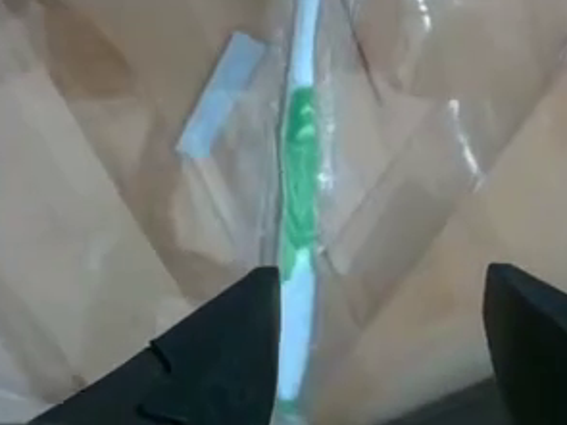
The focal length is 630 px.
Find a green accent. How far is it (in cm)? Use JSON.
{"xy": [298, 154], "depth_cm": 19.0}
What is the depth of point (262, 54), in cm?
17.6
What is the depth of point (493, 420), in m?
0.234
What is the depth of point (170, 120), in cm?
17.9
